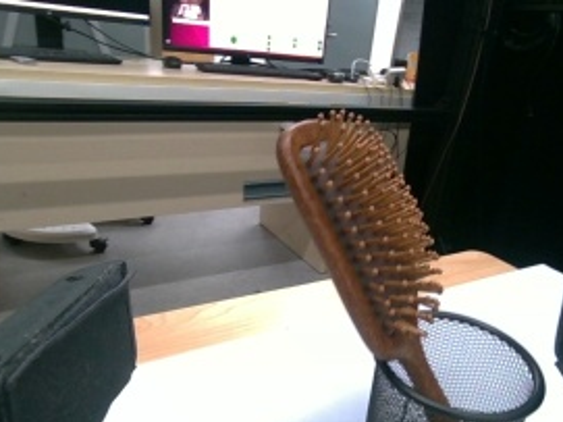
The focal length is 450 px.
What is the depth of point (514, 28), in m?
1.31
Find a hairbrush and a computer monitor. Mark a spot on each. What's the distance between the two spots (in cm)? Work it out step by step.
Hairbrush: at (356, 204), depth ≈ 21.2 cm
Computer monitor: at (239, 30), depth ≈ 159.0 cm
Offset in the image plane ≈ 79.1 cm
Depth offset = 159.0 − 21.2 = 137.8 cm
Total distance = √(offset in the image plane² + depth offset²) = √(79.1² + 137.8²) = 158.9 cm
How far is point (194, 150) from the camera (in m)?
1.38
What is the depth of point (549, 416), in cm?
34.9
